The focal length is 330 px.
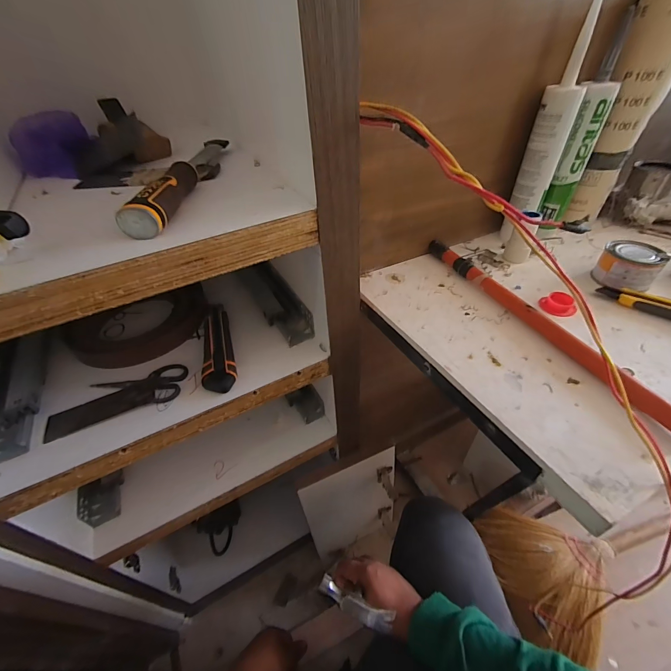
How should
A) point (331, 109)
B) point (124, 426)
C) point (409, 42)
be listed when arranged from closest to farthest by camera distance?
point (331, 109)
point (409, 42)
point (124, 426)

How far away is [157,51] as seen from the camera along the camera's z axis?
57.0cm

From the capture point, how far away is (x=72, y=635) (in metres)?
0.521

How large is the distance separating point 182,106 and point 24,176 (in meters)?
0.301

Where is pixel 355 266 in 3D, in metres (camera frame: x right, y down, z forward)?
(0.024, -0.082, 0.403)

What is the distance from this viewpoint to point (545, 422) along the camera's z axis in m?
0.316

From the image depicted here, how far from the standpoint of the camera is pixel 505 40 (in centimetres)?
42.1

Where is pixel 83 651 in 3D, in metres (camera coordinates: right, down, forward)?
(-0.434, 0.546, 0.546)

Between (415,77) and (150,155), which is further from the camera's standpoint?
(150,155)

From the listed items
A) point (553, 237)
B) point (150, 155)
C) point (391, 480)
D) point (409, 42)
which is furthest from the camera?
point (391, 480)

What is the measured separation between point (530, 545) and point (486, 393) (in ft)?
1.970

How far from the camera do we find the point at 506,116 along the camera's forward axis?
480 mm

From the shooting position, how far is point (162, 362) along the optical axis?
0.483m

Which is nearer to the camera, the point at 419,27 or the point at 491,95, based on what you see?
the point at 419,27

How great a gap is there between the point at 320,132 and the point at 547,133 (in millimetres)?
382

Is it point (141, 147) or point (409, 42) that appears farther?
point (141, 147)

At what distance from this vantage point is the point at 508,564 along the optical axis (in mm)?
698

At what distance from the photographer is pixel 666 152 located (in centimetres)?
72.6

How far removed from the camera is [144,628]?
674mm

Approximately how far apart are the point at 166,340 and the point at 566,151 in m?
0.694

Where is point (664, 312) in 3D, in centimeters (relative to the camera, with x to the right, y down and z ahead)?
(41.5, -2.8, 42.3)

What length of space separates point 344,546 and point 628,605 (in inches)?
23.82

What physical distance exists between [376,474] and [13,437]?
25.40 inches
